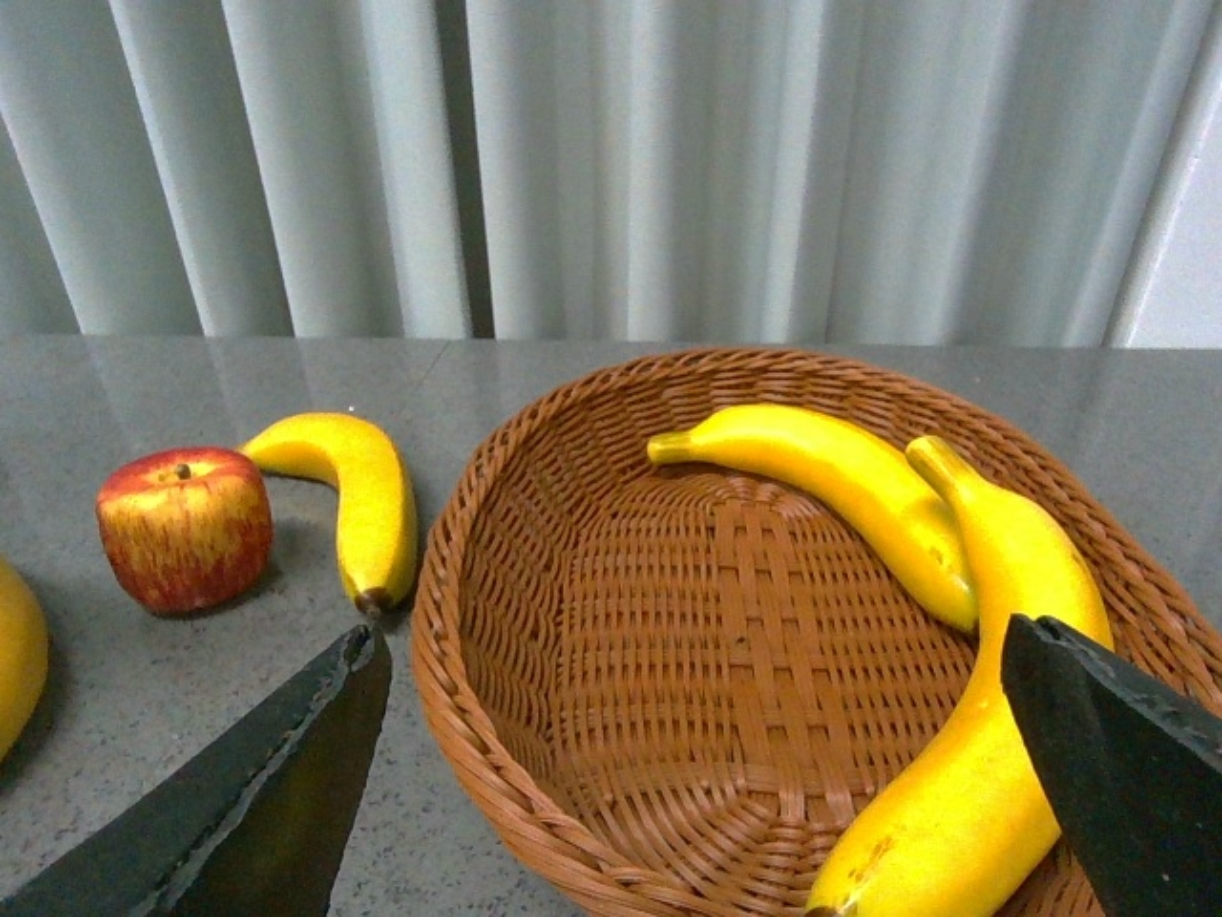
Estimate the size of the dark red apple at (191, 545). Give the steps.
Real size ≈ 7.3 cm
Opposite edges: (168, 452), (206, 605)
Apparent size = √((206 - 168)² + (605 - 452)²) = 158 px
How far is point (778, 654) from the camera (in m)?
0.30
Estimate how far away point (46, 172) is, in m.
0.59
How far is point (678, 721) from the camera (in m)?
0.27
